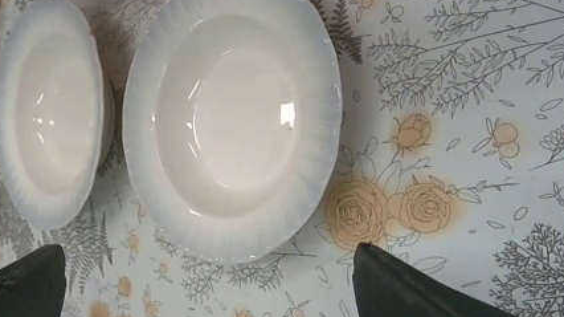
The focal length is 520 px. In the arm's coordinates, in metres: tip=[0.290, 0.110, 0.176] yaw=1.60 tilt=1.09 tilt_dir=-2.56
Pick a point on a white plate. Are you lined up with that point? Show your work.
White plate: at (232, 117)
Going straight down, the gripper lands at: (438, 223)
Gap right in the image ≈ -0.131 m
Gap up in the image ≈ 0.064 m
Image right, in the arm's axes = (cos(yaw), sin(yaw)) = (cos(1.60), sin(1.60)) = (-0.029, 1.000)
Image up, in the arm's axes = (-sin(yaw), cos(yaw)) = (-1.000, -0.029)
Move = gap right * image right + gap up * image up = -0.131 * (-0.029, 1.000) + 0.064 * (-1.000, -0.029) = (-0.060, -0.133) m
Goal = tip + move = (0.290, 0.110) + (-0.060, -0.133) = (0.230, -0.023) m
Length of the move = sqrt((-0.060)^2 + (-0.133)^2) = 0.146 m
Lined up (within 0.02 m)? 0.146 >= 0.02, so no
